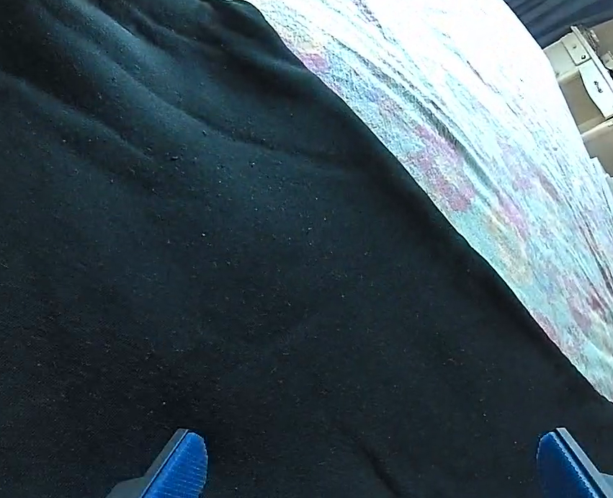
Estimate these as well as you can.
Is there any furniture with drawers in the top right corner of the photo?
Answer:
Yes, there is.
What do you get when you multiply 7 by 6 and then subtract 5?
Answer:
You get 37, because 7 times 6 is 42 and 42 minus 5 is 37.
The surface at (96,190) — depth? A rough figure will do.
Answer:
5 inches
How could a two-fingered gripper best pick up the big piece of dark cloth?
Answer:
Pinch a fold or edge, then lift gently.
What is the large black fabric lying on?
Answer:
The black fabric is lying on a pale, multicoloured patterned cover.
